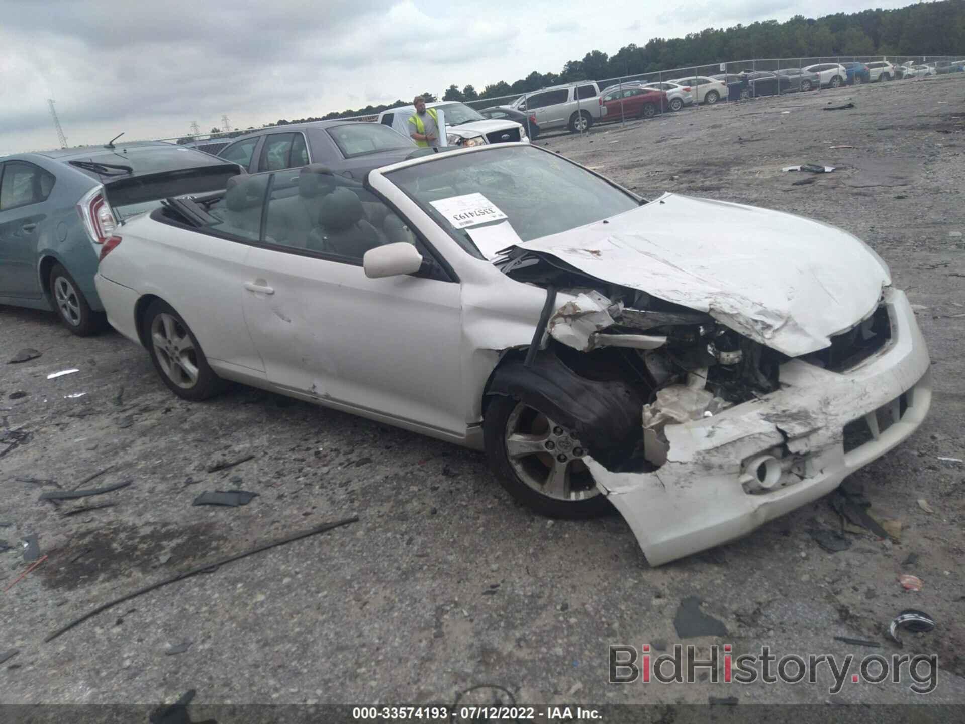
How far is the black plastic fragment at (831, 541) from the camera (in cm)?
300.0
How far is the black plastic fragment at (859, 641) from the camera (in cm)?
249.2
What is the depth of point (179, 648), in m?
2.854
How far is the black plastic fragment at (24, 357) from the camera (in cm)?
675.0
